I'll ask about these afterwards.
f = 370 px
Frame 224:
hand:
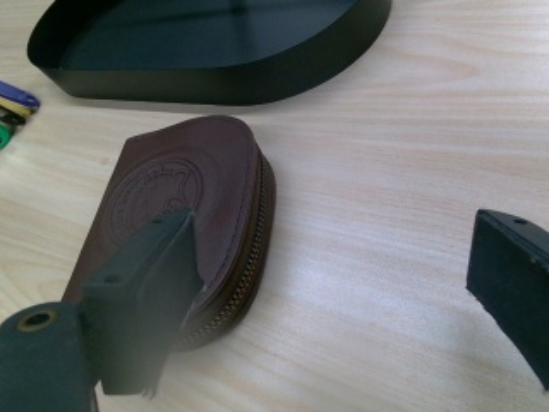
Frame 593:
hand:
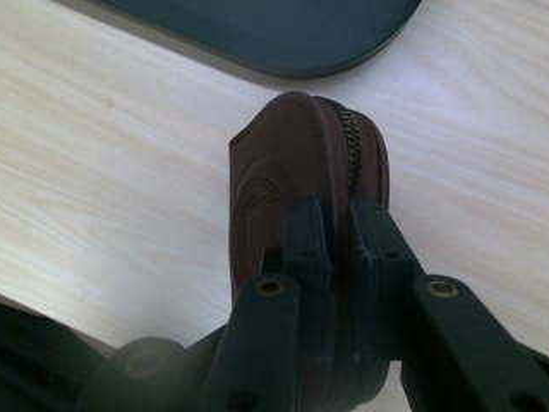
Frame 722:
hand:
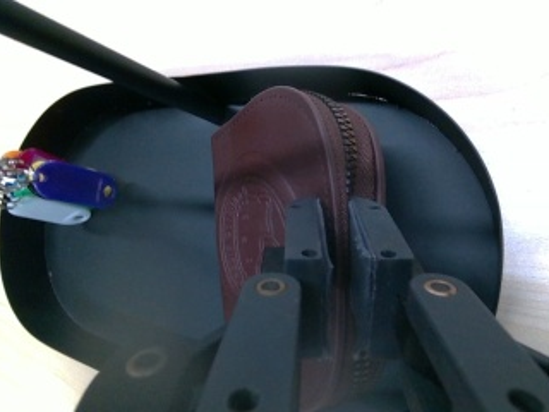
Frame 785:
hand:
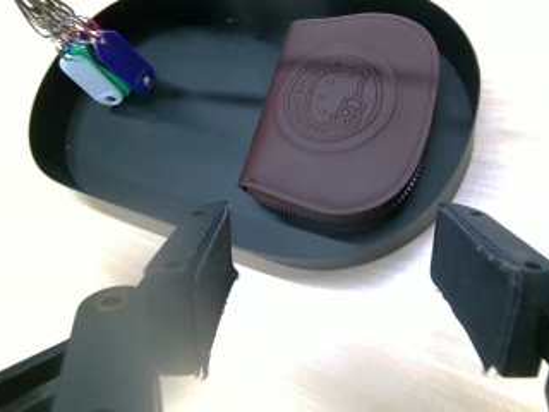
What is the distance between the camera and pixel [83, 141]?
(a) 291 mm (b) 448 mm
a
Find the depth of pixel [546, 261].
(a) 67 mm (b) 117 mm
a
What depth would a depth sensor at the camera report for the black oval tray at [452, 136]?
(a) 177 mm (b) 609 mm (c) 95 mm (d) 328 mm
a
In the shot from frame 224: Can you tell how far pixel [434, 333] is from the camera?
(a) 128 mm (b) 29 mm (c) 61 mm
a
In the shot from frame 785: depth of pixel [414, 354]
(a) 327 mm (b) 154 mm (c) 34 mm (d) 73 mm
b
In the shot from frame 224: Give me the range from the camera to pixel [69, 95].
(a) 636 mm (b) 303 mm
b
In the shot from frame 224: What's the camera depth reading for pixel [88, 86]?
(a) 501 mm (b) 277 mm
b
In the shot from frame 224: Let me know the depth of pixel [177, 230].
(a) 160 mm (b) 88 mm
b
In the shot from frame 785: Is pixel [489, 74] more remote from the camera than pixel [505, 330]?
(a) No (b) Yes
b
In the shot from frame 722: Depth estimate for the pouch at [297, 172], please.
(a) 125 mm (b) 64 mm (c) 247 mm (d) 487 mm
a
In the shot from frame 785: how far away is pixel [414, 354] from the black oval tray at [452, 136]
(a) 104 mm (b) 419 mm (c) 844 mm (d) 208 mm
a
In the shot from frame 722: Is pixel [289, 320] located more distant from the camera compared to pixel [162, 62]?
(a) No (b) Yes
a
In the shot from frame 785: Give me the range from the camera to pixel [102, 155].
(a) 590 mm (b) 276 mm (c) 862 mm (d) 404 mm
b
